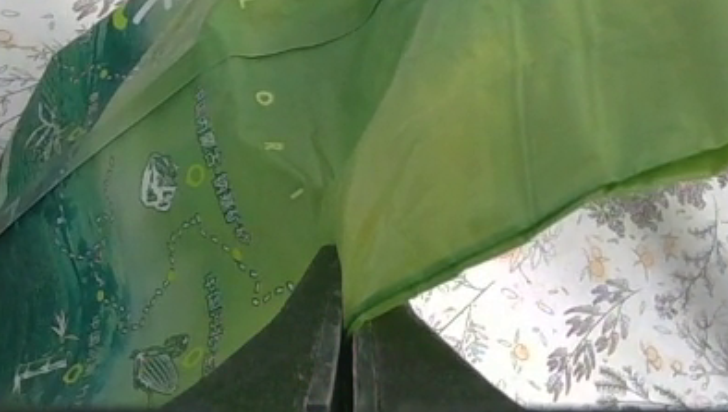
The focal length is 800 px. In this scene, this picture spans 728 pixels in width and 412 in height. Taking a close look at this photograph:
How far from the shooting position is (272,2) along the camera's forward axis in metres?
0.18

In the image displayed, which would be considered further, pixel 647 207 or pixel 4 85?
pixel 647 207

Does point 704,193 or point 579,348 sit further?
point 704,193

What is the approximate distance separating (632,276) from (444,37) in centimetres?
41.3

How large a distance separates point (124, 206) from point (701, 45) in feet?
0.45

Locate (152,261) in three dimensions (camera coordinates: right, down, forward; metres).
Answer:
(-0.051, 0.013, 0.191)

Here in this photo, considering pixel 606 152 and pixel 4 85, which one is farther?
pixel 4 85

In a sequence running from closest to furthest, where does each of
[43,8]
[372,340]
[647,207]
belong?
[372,340], [43,8], [647,207]

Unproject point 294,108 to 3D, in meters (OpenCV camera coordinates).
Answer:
(-0.015, -0.021, 0.167)

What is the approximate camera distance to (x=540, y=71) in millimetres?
120

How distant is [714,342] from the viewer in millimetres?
515

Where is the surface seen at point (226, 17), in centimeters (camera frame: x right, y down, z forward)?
(-3.1, -4.3, 17.9)

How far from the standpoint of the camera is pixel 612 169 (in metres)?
0.11

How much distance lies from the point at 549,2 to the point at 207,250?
93 millimetres

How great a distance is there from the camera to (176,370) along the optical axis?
18.3 cm

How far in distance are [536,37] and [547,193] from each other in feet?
0.10

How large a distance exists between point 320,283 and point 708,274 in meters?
0.49

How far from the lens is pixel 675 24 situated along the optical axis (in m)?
0.12

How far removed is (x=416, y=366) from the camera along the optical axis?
0.09m

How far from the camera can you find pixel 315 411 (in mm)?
77

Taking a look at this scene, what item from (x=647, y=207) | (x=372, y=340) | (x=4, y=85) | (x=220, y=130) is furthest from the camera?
(x=647, y=207)

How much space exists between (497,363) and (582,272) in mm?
95

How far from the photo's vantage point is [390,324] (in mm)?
104
